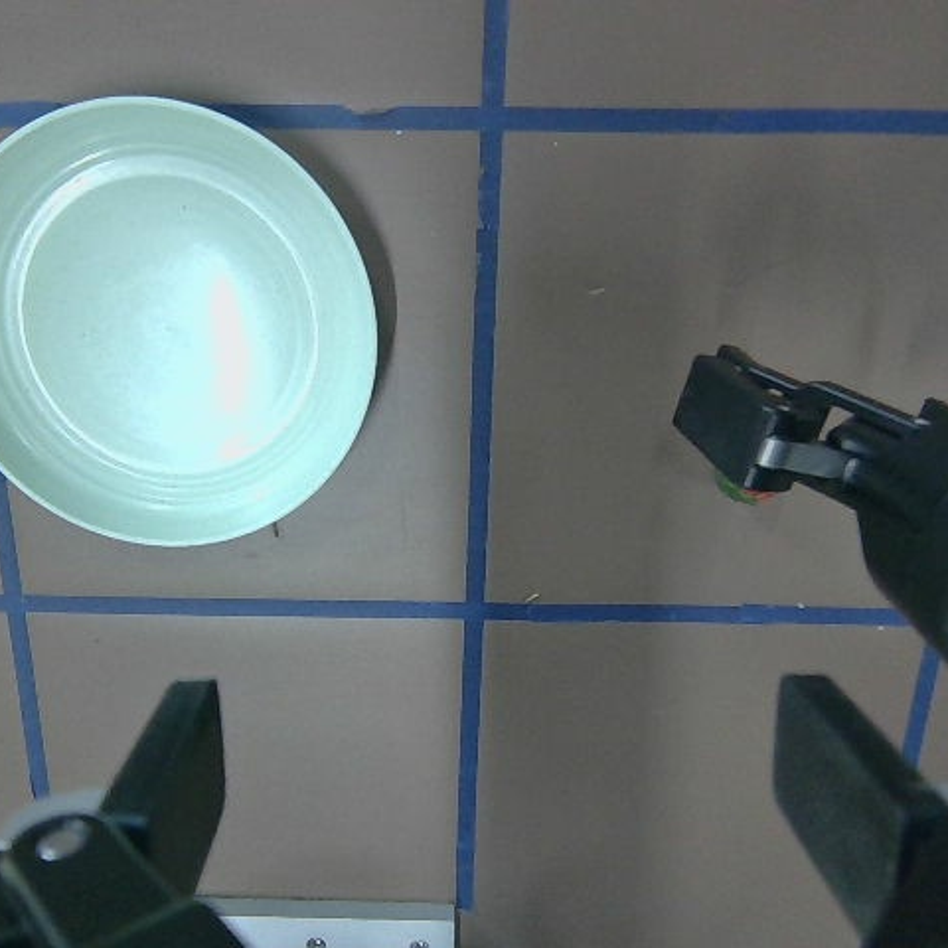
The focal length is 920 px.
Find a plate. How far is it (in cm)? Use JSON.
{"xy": [153, 307], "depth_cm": 41.9}
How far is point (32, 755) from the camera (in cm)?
50.6
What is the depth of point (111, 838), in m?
0.101
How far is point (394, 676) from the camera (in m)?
0.486
